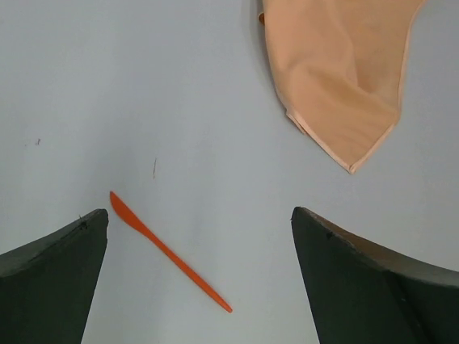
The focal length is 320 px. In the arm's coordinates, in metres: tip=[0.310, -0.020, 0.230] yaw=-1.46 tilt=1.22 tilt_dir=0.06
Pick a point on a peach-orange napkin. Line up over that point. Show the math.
Peach-orange napkin: at (338, 34)
Spot straight below the gripper: (176, 256)
Gap right in the image ≈ 0.218 m
Gap up in the image ≈ 0.300 m
Image right, in the arm's axes = (cos(yaw), sin(yaw)) = (cos(-1.46), sin(-1.46)) = (0.111, -0.994)
Image up, in the arm's axes = (-sin(yaw), cos(yaw)) = (0.994, 0.111)
Move = gap right * image right + gap up * image up = 0.218 * (0.111, -0.994) + 0.300 * (0.994, 0.111) = (0.322, -0.183) m
Goal = tip + move = (0.310, -0.020) + (0.322, -0.183) = (0.632, -0.203) m
Length of the move = sqrt(0.322^2 + (-0.183)^2) = 0.370 m
Lined up to begin with (within 0.02 m)? 0.370 >= 0.02, so no
